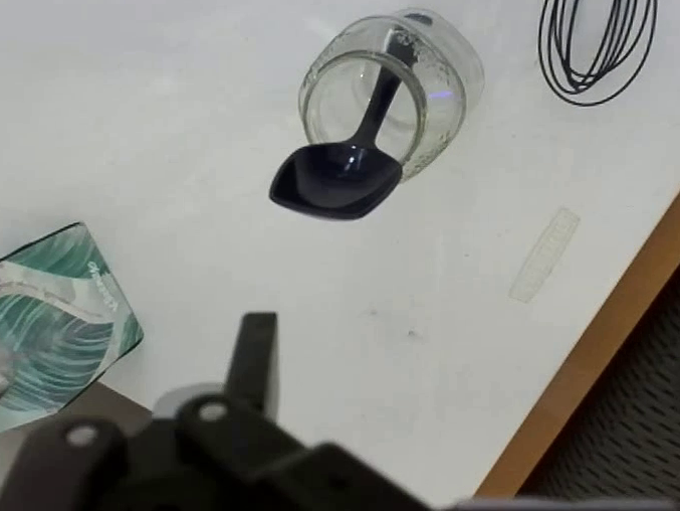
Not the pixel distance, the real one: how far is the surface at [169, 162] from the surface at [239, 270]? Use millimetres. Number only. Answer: 105
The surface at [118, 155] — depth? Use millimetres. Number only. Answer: 610
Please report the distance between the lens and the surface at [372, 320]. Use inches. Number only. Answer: 23.5
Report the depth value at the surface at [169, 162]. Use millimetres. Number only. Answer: 600
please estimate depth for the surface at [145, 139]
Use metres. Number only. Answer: 0.599
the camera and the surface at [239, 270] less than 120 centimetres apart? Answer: yes
